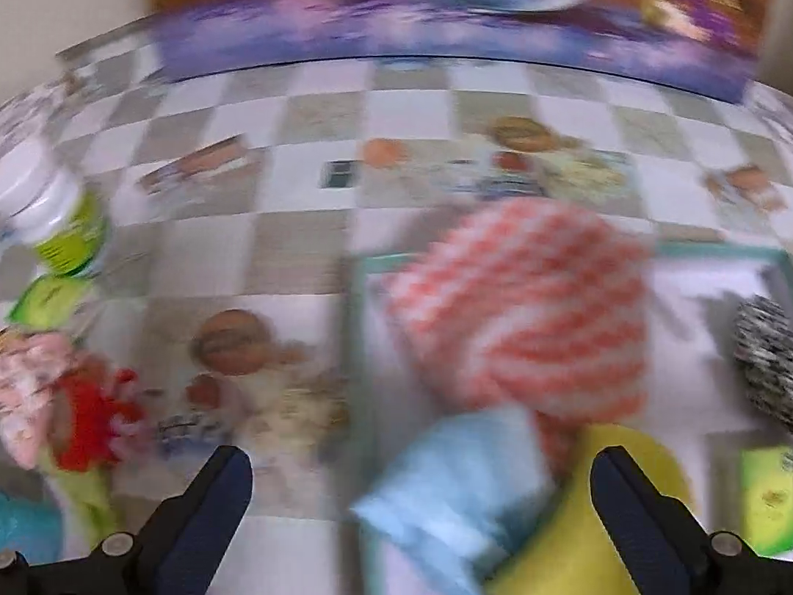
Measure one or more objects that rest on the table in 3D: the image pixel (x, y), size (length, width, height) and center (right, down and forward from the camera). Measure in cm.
- red toy: [95, 423]; [7.2, 6.3, 3.7]; [-16.4, 5.8, 20.7] cm

